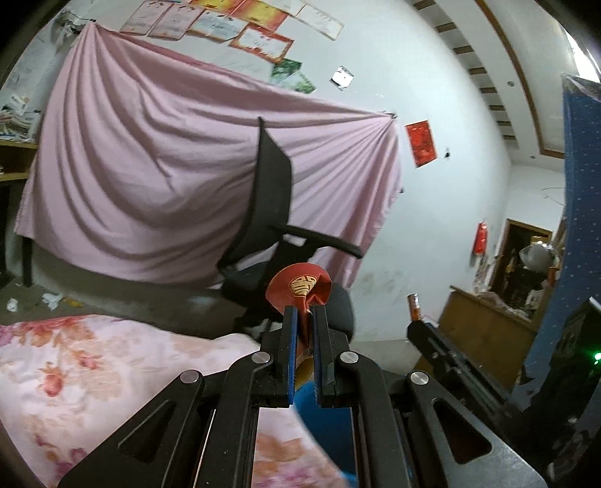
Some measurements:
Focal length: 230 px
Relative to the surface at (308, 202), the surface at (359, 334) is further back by 53 centimetres.
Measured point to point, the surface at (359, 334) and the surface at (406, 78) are 203 centimetres apart.
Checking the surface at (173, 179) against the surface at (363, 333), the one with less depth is the surface at (173, 179).
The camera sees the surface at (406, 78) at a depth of 123 centimetres.
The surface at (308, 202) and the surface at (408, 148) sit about 91 centimetres from each other.
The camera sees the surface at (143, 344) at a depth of 23 centimetres.
